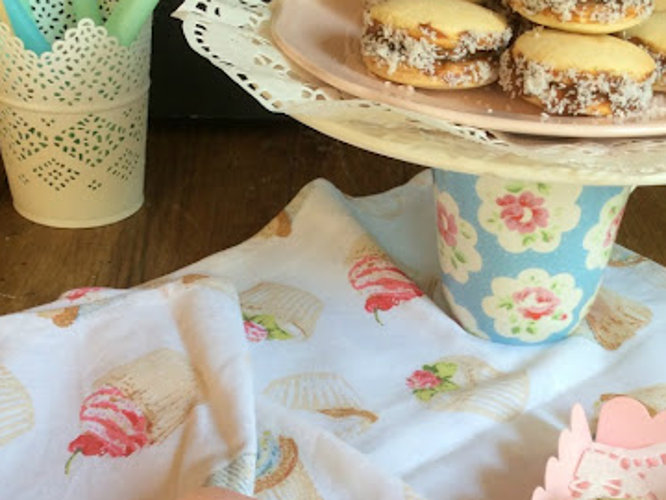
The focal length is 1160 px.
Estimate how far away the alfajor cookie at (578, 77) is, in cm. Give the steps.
Edges: (500, 65), (653, 85)
True span ≈ 7.3 cm
Span in pixels = √((653 - 500)² + (85 - 65)²) = 154 px
Distance = focal length · true span / span in pixels = 1160 · 7.3 / 154 = 55.0 cm
